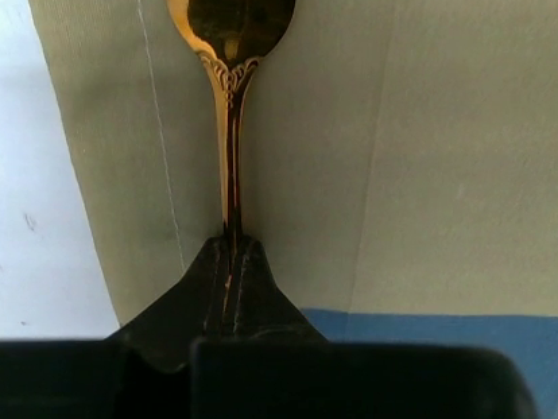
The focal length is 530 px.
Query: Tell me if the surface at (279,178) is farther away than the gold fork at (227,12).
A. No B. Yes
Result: B
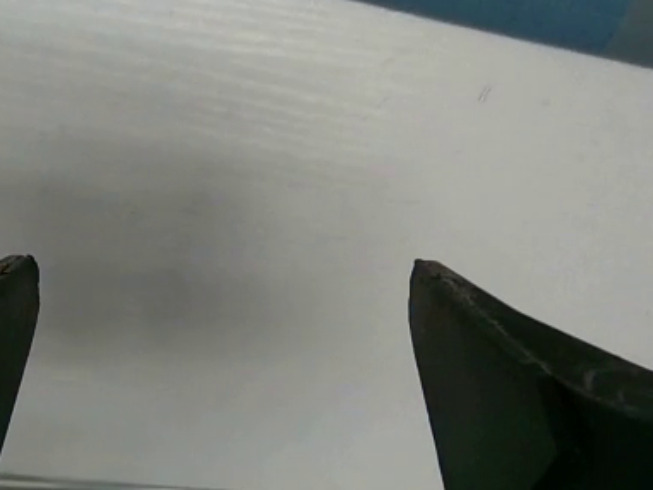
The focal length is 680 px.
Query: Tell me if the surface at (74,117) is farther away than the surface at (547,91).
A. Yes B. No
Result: B
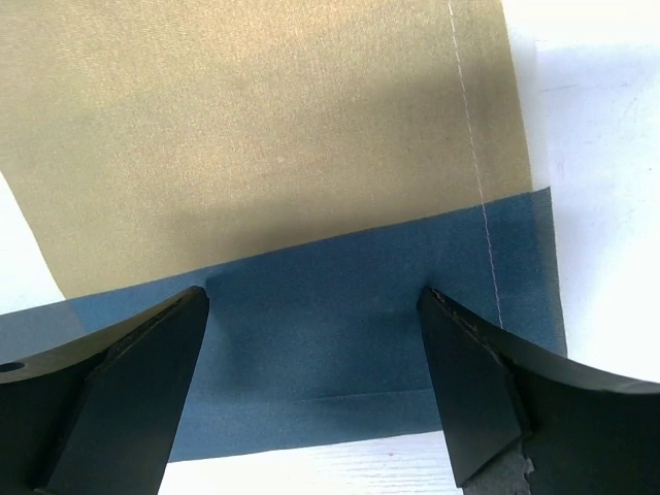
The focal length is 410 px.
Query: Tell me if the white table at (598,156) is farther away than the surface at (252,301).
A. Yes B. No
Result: B
